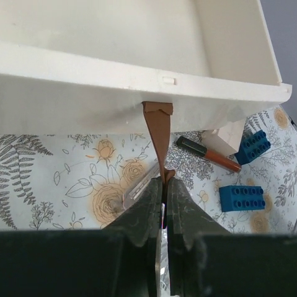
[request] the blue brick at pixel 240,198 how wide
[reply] 31 millimeters
